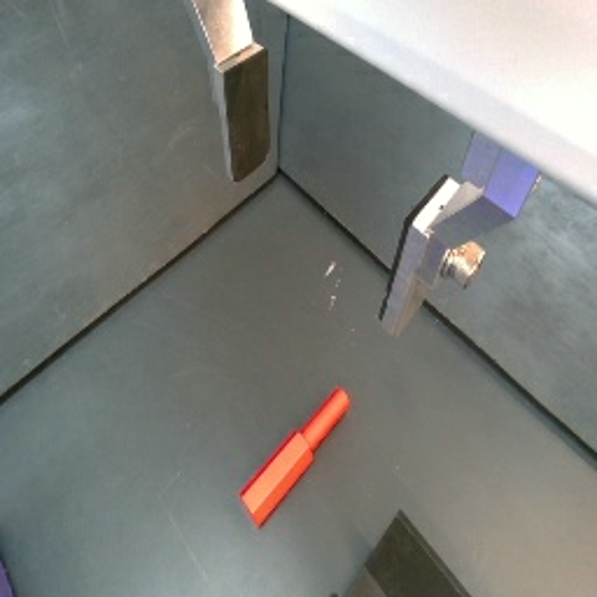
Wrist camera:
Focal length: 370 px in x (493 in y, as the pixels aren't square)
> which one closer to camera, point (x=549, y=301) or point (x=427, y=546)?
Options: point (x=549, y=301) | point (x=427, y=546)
point (x=427, y=546)
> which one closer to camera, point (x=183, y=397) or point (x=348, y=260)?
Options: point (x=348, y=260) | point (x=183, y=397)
point (x=183, y=397)
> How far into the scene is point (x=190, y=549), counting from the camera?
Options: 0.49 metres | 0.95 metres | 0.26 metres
0.26 metres
